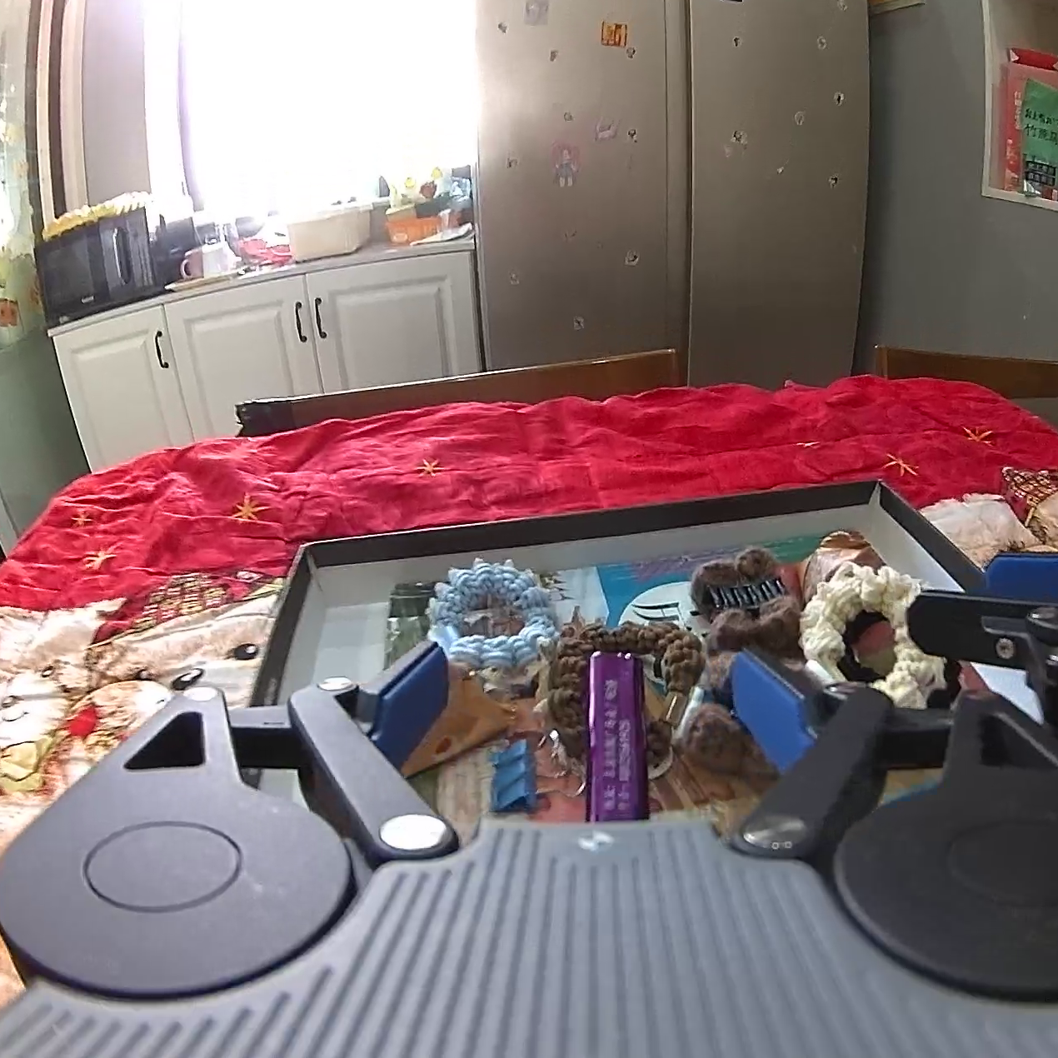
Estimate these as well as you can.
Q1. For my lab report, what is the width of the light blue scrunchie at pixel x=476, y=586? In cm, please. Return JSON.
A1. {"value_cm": 5.6}

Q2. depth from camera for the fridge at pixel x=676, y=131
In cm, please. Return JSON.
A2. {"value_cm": 113.7}

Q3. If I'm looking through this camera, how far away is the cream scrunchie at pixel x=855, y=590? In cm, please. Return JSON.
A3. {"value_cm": 24.2}

